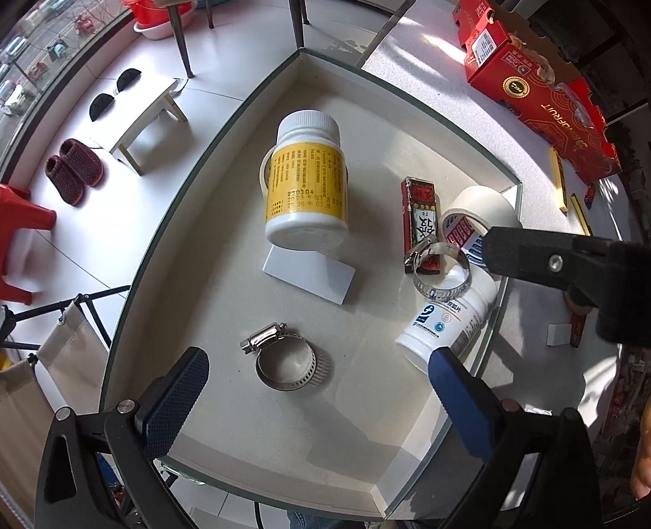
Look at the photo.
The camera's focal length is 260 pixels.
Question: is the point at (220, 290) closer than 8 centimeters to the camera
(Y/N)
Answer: N

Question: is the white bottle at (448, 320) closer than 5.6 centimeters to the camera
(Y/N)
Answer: N

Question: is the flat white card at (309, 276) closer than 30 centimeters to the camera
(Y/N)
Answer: Y

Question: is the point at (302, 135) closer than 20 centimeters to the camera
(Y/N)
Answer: Y

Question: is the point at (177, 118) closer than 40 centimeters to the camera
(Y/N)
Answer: N

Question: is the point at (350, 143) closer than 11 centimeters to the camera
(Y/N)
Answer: N

